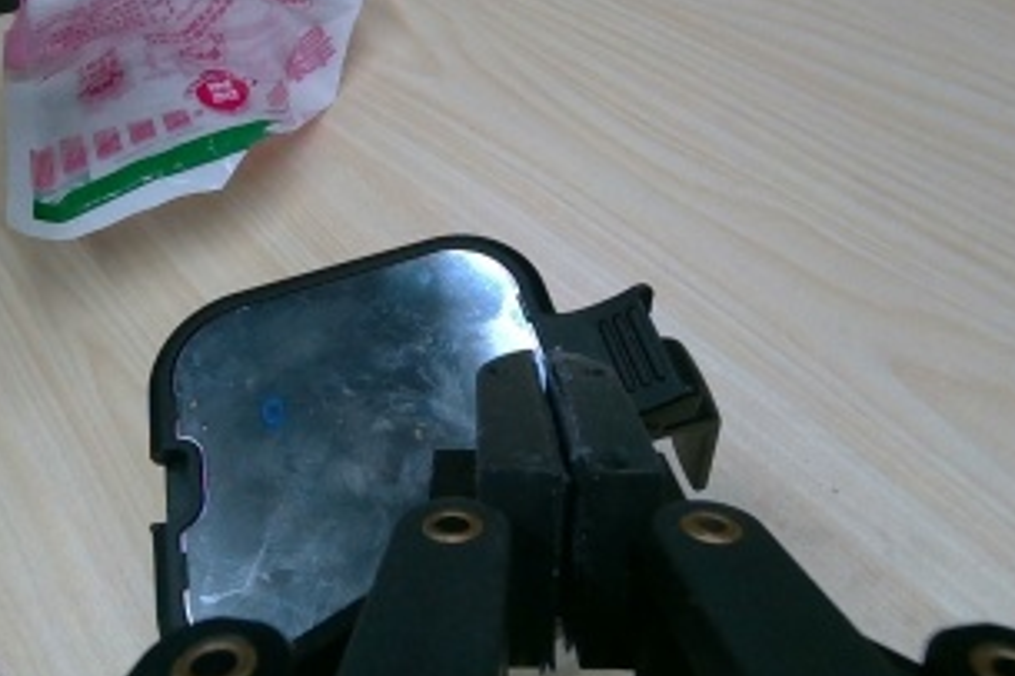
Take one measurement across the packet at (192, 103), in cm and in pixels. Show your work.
True size ≈ 12.7 cm
Edge pixels: (8, 103), (331, 103)
Size in pixels = 331 - 8 = 323 px
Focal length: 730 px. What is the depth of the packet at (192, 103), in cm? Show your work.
Depth = focal length · true size / size in pixels = 730 · 12.7 / 323 = 28.7 cm
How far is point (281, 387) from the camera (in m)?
0.113
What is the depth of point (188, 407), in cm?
11.2
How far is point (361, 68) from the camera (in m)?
0.305
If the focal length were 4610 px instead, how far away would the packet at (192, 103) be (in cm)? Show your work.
Depth = focal length · true size / size in pixels = 4610 · 12.7 / 323 = 181.3 cm
